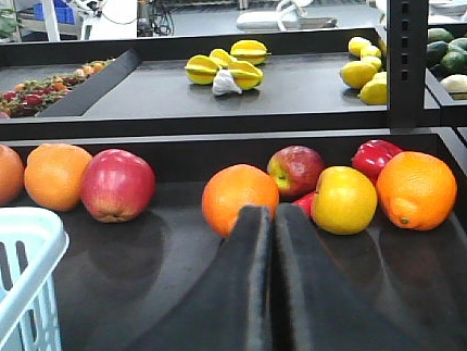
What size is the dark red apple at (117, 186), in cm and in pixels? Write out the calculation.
Physical size ≈ 9.2 cm
Endpoints: (100, 221), (133, 154)
Size in the image = √((133 - 100)² + (221 - 154)²) = 75 px
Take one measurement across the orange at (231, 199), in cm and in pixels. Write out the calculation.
Physical size ≈ 9.1 cm
Endpoints: (203, 212), (274, 180)
Size in the image = √((274 - 203)² + (212 - 180)²) = 78 px
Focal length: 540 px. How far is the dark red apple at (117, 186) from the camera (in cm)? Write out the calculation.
Distance from the camera = focal length · physical size / size in the image = 540 · 9.2 / 75 = 66.2 cm
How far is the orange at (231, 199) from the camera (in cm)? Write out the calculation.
Distance from the camera = focal length · physical size / size in the image = 540 · 9.1 / 78 = 63.0 cm
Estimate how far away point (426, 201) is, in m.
0.615
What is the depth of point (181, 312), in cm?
7.7
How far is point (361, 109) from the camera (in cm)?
88.5
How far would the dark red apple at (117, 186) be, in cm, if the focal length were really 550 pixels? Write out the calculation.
Distance from the camera = focal length · physical size / size in the image = 550 · 9.2 / 75 = 67.5 cm
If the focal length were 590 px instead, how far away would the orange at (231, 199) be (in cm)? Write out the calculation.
Distance from the camera = focal length · physical size / size in the image = 590 · 9.1 / 78 = 68.8 cm
